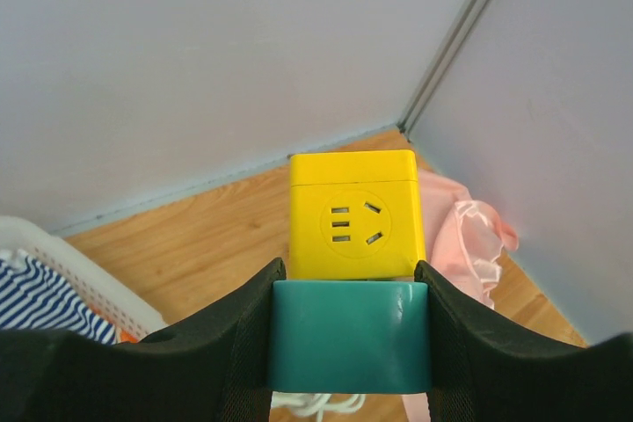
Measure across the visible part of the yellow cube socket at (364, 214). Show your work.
Physical size ≈ 5.2 cm
Endpoints: (291, 216), (420, 213)
Apparent size = √((420 − 291)² + (216 − 213)²) = 129 px
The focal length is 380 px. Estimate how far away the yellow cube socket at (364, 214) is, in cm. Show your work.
Depth = focal length × physical size ÷ apparent size = 380 × 5.2 ÷ 129 = 15.3 cm
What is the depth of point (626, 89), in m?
0.545
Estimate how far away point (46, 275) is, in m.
0.385
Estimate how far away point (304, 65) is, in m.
0.531
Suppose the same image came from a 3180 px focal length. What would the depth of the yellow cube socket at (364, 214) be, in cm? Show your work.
Depth = focal length × physical size ÷ apparent size = 3180 × 5.2 ÷ 129 = 128.2 cm
